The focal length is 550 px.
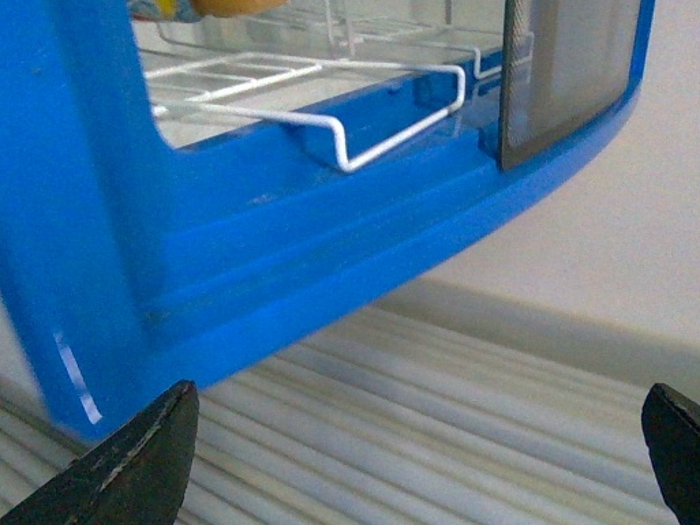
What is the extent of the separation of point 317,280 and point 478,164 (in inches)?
5.57

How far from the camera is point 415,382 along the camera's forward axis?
777 millimetres

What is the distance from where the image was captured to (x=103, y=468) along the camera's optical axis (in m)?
0.08

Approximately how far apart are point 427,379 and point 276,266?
1.951 ft

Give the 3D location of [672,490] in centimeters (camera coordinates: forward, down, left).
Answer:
(8.7, 3.8, -5.4)

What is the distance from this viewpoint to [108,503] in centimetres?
7.2

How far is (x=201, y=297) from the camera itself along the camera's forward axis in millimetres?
204

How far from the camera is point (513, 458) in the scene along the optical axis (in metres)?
0.64

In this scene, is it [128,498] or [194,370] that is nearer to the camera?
[128,498]

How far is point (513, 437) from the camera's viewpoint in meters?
0.67

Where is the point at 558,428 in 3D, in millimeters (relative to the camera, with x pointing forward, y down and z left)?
(660, 208, -261)

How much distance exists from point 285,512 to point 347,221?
1.588 feet

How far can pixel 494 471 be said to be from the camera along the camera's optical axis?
2.071ft

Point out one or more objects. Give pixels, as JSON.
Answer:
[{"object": "wire basket", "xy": [344, 109]}]

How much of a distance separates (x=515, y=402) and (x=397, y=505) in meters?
0.21

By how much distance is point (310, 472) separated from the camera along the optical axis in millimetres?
667

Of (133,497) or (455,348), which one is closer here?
(133,497)

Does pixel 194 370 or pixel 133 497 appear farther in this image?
pixel 194 370
